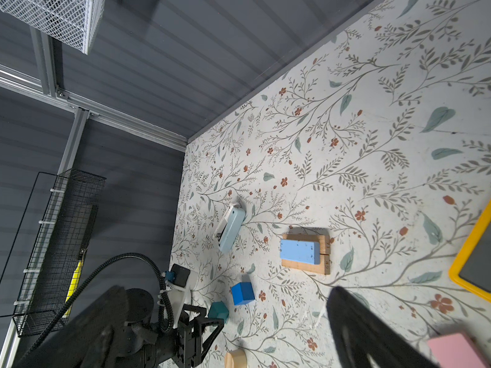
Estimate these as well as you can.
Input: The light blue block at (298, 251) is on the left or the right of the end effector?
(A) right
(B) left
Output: (A) right
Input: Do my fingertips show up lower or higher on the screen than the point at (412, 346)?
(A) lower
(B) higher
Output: (B) higher
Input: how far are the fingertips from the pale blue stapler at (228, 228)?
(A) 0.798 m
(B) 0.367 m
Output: (B) 0.367 m
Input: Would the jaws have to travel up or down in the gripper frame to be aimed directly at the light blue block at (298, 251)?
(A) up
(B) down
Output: (B) down
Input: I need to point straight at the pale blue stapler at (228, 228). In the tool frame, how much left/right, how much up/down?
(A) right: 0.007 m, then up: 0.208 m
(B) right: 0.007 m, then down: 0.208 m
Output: (B) right: 0.007 m, then down: 0.208 m
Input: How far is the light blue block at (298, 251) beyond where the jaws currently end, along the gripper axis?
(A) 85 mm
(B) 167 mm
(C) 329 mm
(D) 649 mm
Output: (B) 167 mm
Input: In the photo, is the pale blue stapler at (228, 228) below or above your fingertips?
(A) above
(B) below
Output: (A) above
